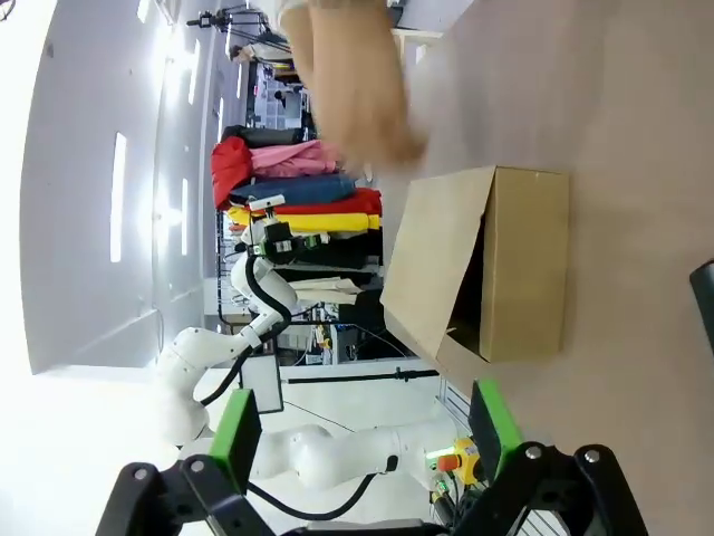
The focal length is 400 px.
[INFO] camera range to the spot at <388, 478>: 1.24 m
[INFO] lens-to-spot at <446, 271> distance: 0.42 m
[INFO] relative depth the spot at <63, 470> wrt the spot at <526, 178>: 1.04 m
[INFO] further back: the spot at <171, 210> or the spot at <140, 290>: the spot at <171, 210>
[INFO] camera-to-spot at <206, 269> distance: 6.40 m
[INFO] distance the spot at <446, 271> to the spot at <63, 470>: 1.99 m
